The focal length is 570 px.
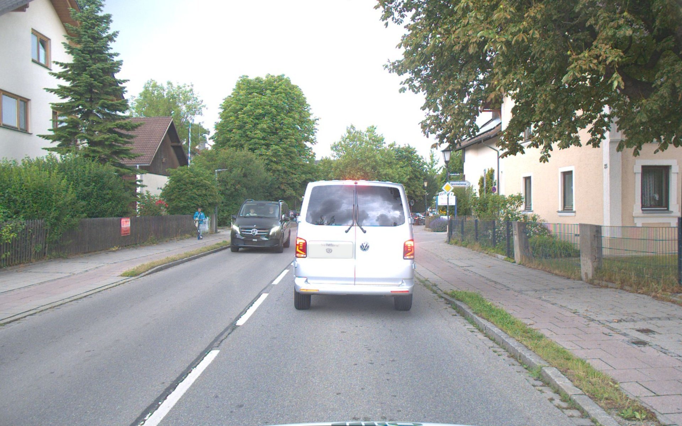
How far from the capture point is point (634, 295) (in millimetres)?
9259

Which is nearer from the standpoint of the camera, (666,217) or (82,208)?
(82,208)

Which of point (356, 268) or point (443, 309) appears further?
point (443, 309)

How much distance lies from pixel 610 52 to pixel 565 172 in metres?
14.9

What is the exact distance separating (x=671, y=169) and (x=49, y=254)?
724 inches

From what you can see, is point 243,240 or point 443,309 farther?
point 243,240

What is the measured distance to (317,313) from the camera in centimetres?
849

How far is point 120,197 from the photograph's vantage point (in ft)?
68.0

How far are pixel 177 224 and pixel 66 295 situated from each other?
1707 centimetres

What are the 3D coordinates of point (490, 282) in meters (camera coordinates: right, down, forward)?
(3.03, 1.47, 12.08)

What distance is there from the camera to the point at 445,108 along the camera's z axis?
12.3m

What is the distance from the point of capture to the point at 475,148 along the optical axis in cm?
5051

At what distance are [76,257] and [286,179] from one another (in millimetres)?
39093

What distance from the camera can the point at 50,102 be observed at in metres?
24.4

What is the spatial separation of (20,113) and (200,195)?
10.1m

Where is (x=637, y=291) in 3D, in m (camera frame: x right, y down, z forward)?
(4.88, 1.31, 9.65)

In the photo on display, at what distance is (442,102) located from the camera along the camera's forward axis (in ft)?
35.6

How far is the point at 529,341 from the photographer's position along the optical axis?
20.5 ft

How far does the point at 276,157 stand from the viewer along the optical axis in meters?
54.7

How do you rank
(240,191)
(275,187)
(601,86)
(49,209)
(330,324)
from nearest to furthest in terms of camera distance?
(330,324) → (601,86) → (49,209) → (240,191) → (275,187)

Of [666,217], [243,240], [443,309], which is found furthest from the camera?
[243,240]

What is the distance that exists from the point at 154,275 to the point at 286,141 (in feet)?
140

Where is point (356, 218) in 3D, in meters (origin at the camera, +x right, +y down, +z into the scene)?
(0.15, 0.13, 8.24)
